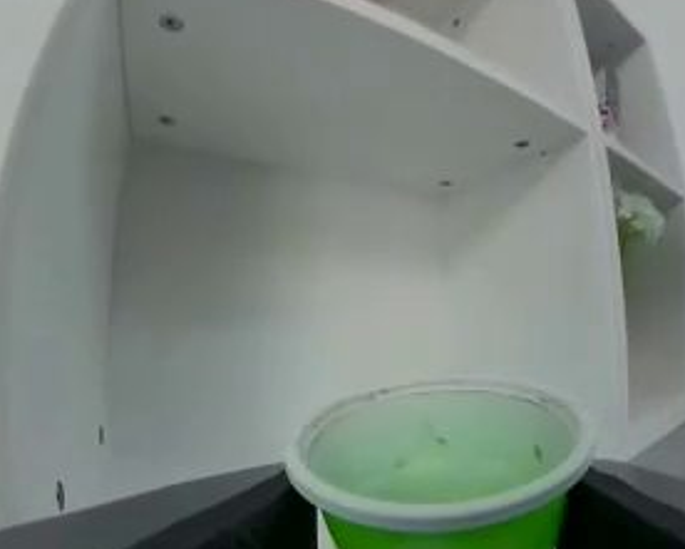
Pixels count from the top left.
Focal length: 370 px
[request] Find the distance between the cup seen at (x=443, y=532) and the camera.
[reply] That's 0.054 m.
[request] Find the distance between the shelf seen at (x=269, y=284) and the camera.
[reply] That's 0.405 m.
[request] Find the distance between the spot at (x=552, y=242) and the camera.
[reply] That's 0.334 m.
[request] Find the distance between the spot at (x=142, y=53) and the camera.
[reply] That's 0.239 m.
[request] Find the distance between the spot at (x=681, y=135) and the camera.
[reply] That's 0.425 m.
